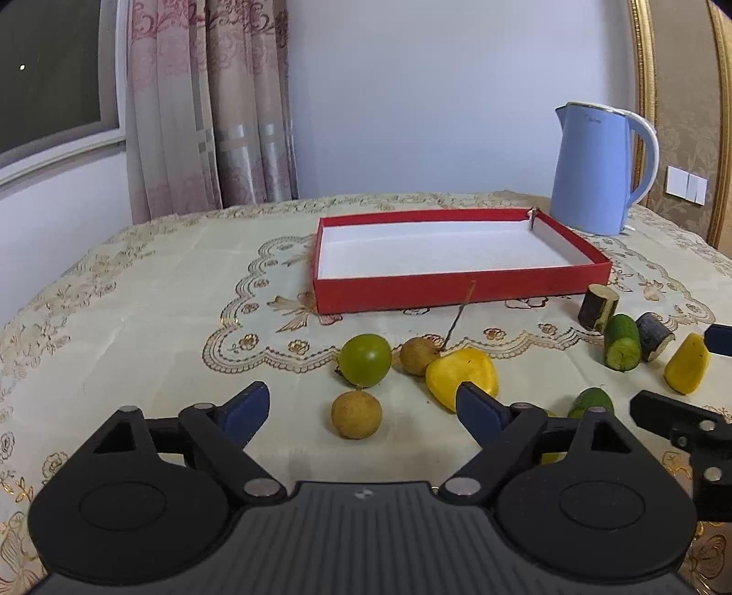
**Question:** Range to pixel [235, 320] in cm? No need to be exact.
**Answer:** I'd say 30 centimeters.

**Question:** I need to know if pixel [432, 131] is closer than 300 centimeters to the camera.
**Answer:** Yes.

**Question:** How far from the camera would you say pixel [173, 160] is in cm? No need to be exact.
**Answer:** It's roughly 75 centimeters from the lens.

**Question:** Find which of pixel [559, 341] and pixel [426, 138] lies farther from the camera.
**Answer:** Farther: pixel [426, 138]

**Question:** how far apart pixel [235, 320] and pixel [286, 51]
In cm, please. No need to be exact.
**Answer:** Just about 128 centimeters.

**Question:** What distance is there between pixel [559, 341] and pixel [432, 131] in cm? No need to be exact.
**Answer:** Somewhere around 107 centimeters.

